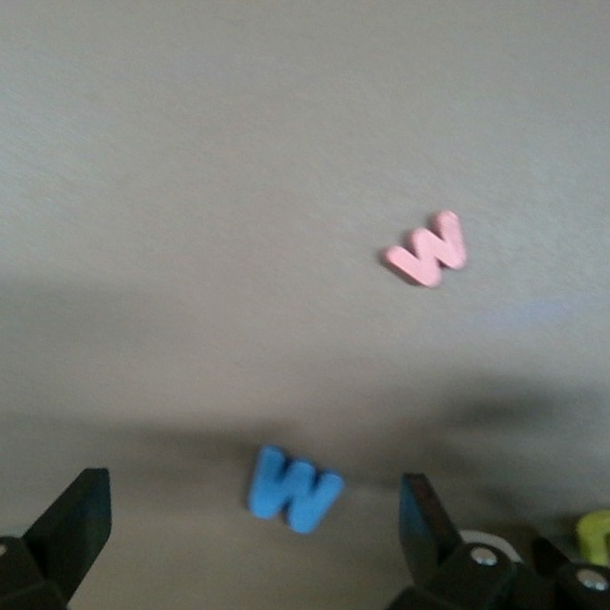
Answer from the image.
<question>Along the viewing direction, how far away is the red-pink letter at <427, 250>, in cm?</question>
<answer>roughly 21.7 cm</answer>
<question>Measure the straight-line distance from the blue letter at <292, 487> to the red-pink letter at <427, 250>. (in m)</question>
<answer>roughly 0.121 m</answer>
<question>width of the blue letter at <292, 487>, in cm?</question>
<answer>roughly 3.9 cm</answer>
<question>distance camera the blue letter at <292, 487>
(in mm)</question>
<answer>roughly 220 mm</answer>
